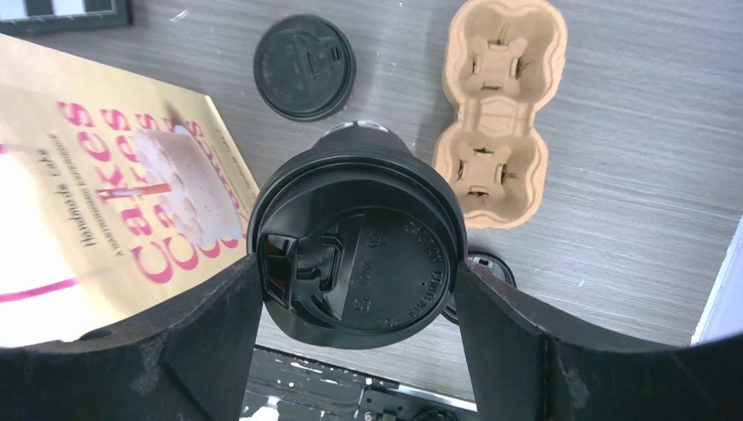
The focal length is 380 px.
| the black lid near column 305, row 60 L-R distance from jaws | Left by 4.8 cm. |
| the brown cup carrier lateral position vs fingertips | Right by 14.4 cm. |
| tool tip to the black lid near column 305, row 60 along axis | 22.3 cm. |
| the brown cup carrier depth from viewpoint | 38.4 cm. |
